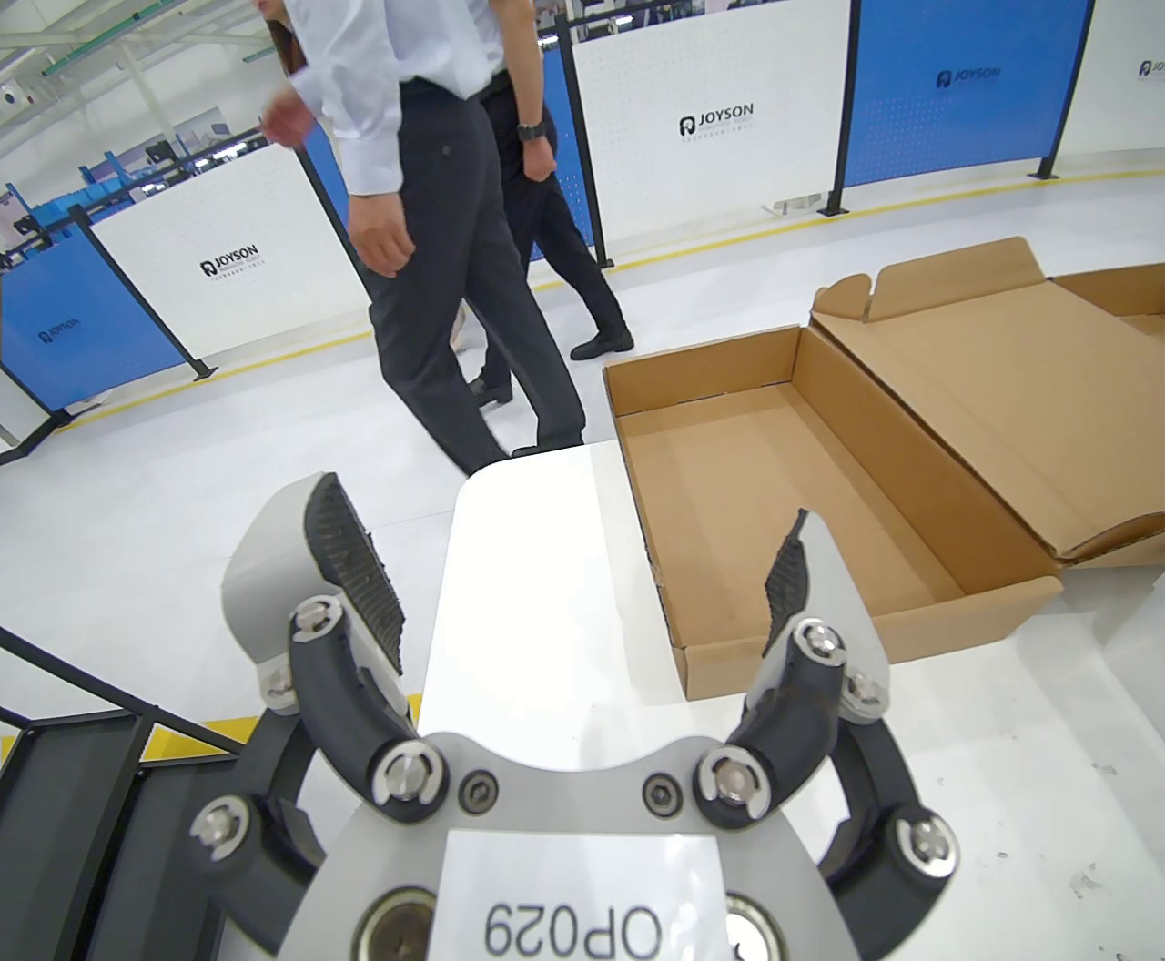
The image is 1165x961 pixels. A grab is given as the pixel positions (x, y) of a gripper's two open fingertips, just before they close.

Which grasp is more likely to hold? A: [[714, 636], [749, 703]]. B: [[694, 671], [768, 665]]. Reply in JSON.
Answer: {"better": "A", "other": "finger_hits_object"}

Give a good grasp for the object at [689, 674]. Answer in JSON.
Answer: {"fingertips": [[704, 627], [714, 723]]}

